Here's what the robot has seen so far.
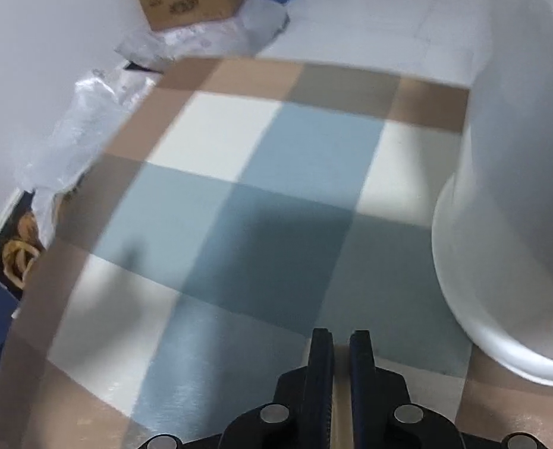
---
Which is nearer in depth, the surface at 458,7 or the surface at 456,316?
surface at 456,316
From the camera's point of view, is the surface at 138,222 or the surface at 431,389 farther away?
surface at 138,222
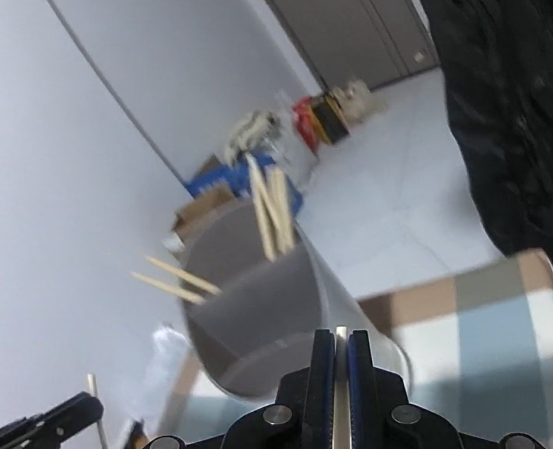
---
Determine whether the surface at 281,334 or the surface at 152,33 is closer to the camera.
surface at 281,334
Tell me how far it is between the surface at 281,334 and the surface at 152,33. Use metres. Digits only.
1.721
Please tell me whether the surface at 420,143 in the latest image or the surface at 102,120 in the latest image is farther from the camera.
surface at 420,143 in the latest image
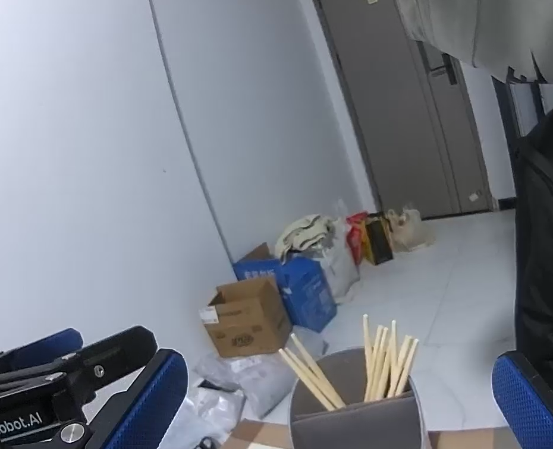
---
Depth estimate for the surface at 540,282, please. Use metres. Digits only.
0.317
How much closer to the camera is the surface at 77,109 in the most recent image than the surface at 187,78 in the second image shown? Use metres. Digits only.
0.576
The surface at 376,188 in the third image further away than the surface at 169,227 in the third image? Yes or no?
Yes.
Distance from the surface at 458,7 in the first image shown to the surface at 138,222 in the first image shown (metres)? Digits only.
1.286
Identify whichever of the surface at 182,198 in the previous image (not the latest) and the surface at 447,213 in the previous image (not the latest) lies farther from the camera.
surface at 182,198 in the previous image (not the latest)
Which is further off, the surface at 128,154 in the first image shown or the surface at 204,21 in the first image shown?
surface at 204,21 in the first image shown
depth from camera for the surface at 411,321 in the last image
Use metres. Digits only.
1.342
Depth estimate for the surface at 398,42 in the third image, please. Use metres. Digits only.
2.181
